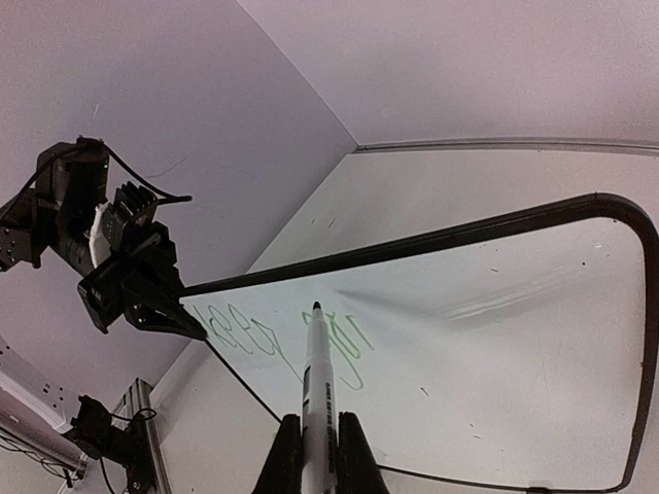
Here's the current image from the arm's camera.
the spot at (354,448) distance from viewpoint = 7.4 cm
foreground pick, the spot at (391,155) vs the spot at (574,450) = the spot at (574,450)
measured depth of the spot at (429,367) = 15.0 cm
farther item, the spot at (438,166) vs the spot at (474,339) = the spot at (438,166)
